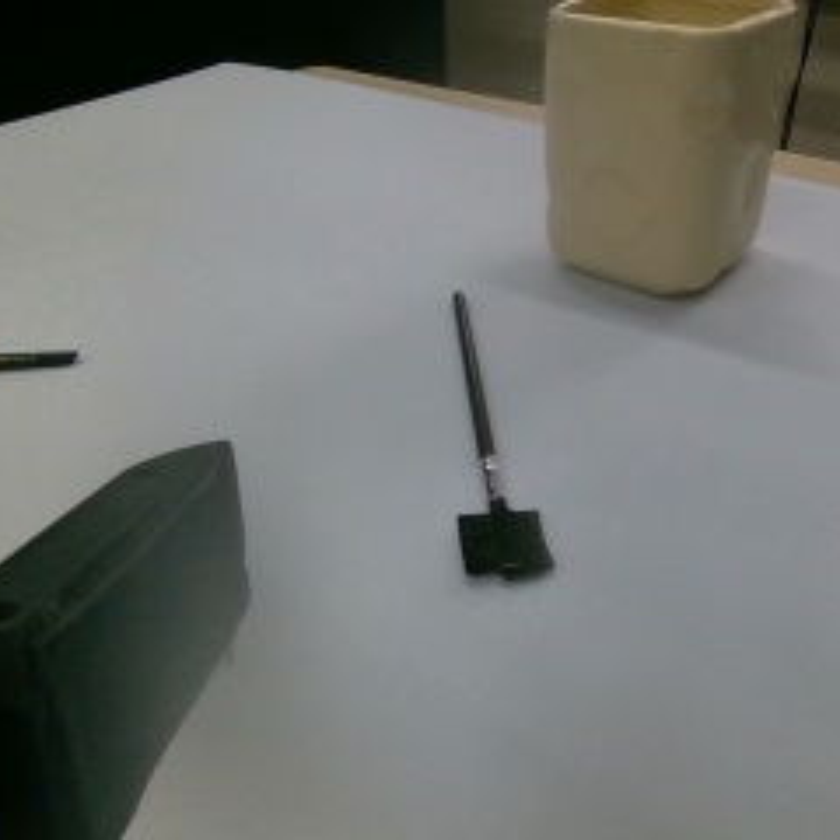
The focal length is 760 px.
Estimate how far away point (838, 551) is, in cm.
21.8
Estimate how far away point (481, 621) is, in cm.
20.1
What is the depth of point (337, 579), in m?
0.21
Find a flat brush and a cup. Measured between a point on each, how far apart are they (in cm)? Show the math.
Flat brush: pixel (484, 421), depth ~ 26.2 cm
Cup: pixel (666, 141), depth ~ 28.6 cm
Offset across the image ~ 12.5 cm
Depth offset = 28.6 - 26.2 = 2.4 cm
Straight-line distance = sqrt(offset across the image**2 + depth offset**2) = sqrt(12.5**2 + 2.4**2) = 12.7 cm
